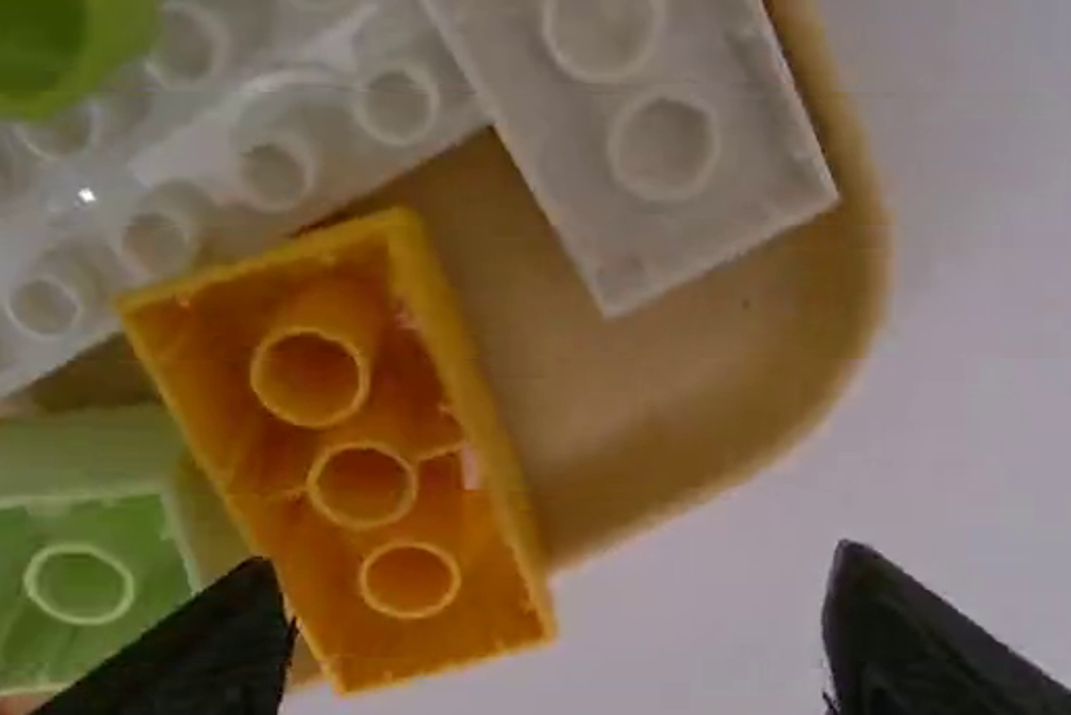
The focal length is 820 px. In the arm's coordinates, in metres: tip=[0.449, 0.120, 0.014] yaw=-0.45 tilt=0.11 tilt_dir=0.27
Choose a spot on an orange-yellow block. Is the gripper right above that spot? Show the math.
Orange-yellow block: at (363, 455)
Where the gripper would land: (542, 488)
Gap right in the picture ≈ -0.023 m
Gap up in the picture ≈ 0.011 m
Picture right, in the arm's axes = (cos(yaw), sin(yaw)) = (cos(-0.45), sin(-0.45)) = (0.900, -0.435)
Picture up, in the arm's axes = (-sin(yaw), cos(yaw)) = (0.435, 0.900)
Move = gap right * picture right + gap up * picture up = -0.023 * (0.900, -0.435) + 0.011 * (0.435, 0.900) = (-0.016, 0.020) m
Goal = tip + move = (0.449, 0.120) + (-0.016, 0.020) = (0.433, 0.140) m
Length of the move = sqrt((-0.016)^2 + 0.020^2) = 0.026 m
Lined up (within 0.02 m)? 0.026 >= 0.02, so no
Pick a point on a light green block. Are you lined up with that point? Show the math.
Light green block: at (65, 565)
Where the gripper would land: (542, 488)
Gap right in the picture ≈ -0.062 m
Gap up in the picture ≈ -0.002 m
Picture right, in the arm's axes = (cos(yaw), sin(yaw)) = (cos(-0.45), sin(-0.45)) = (0.900, -0.435)
Picture up, in the arm's axes = (-sin(yaw), cos(yaw)) = (0.435, 0.900)
Move = gap right * picture right + gap up * picture up = -0.062 * (0.900, -0.435) + (-0.002) * (0.435, 0.900) = (-0.057, 0.025) m
Goal = tip + move = (0.449, 0.120) + (-0.057, 0.025) = (0.392, 0.145) m
Length of the move = sqrt((-0.057)^2 + 0.025^2) = 0.062 m
Lined up (within 0.02 m)? 0.062 >= 0.02, so no
